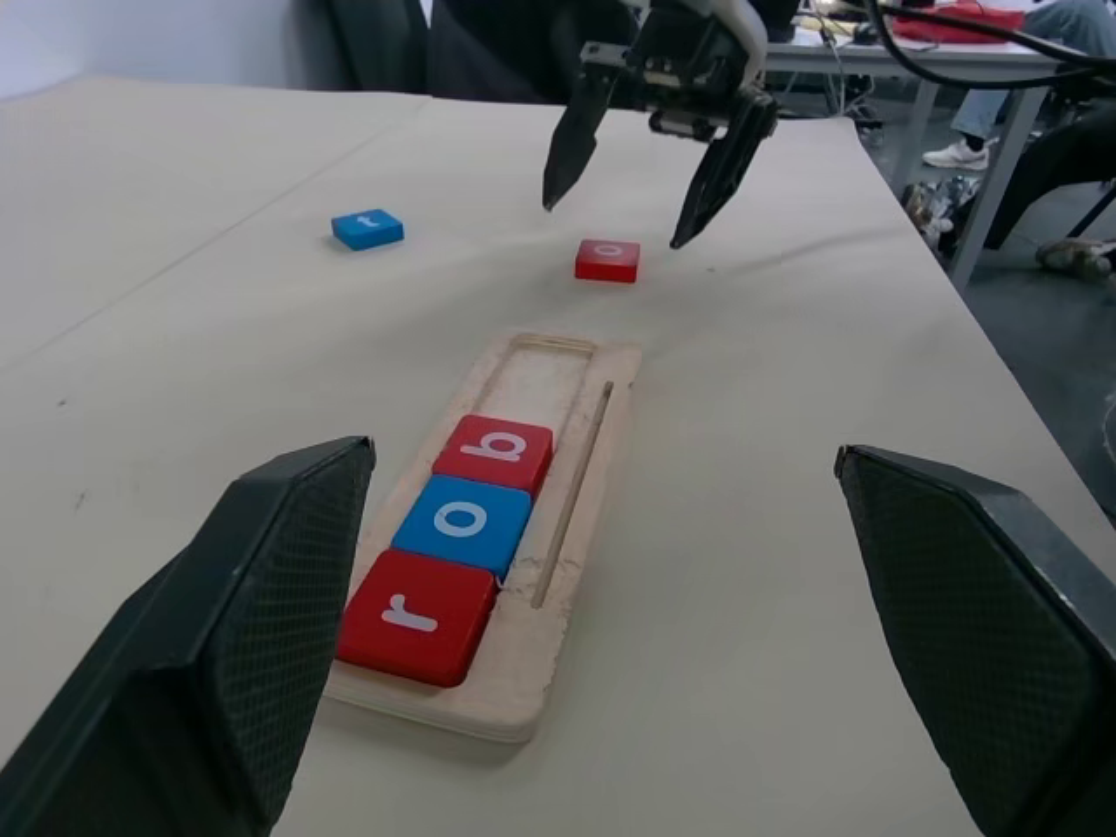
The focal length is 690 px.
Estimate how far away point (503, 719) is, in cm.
15.4
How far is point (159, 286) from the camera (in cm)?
35.5
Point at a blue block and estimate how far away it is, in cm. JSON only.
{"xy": [462, 522], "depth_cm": 19.7}
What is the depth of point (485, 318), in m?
0.33
